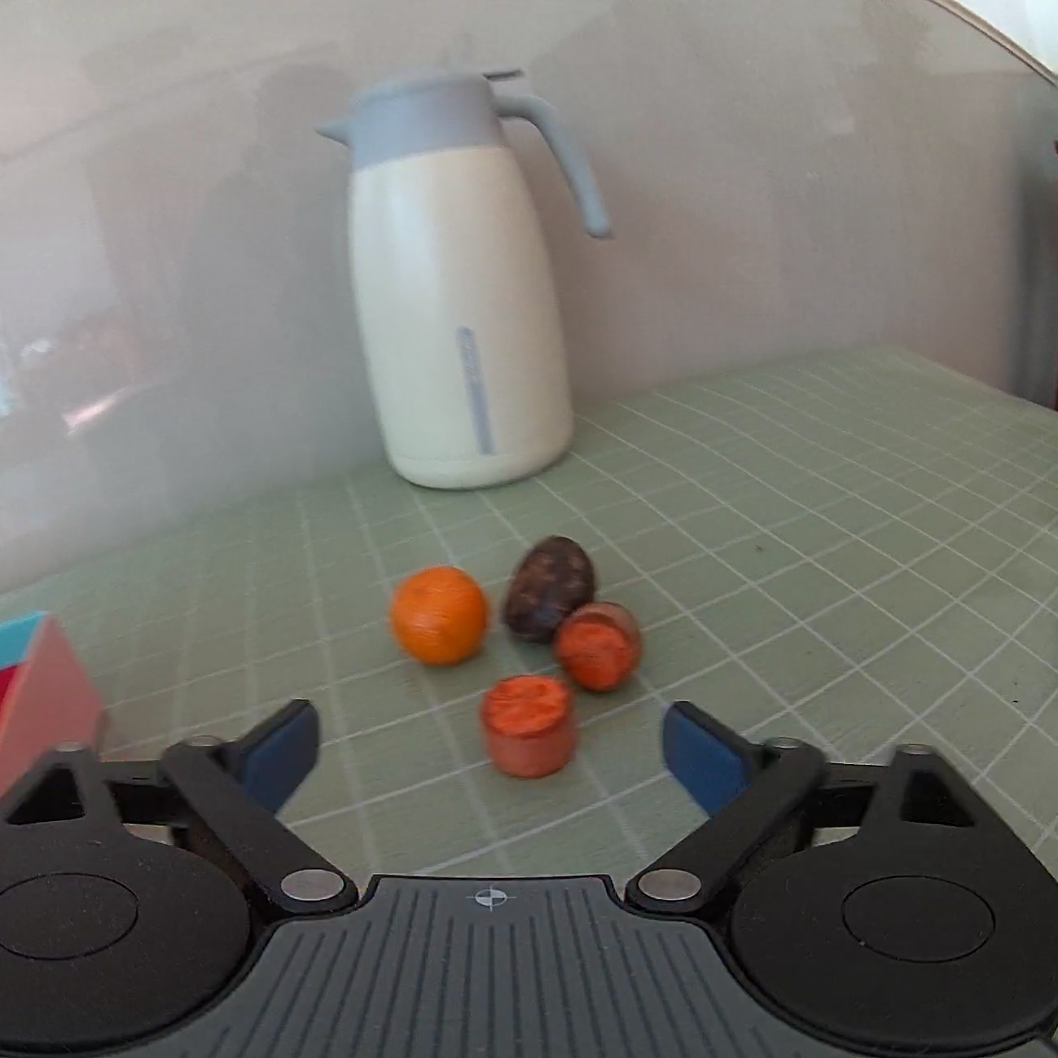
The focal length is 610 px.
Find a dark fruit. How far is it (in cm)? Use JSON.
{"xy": [553, 582], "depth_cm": 23.3}
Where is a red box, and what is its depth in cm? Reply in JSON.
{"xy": [32, 700], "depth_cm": 18.2}
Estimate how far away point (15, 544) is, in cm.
40.7
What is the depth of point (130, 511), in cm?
43.5
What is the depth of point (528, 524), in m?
0.334
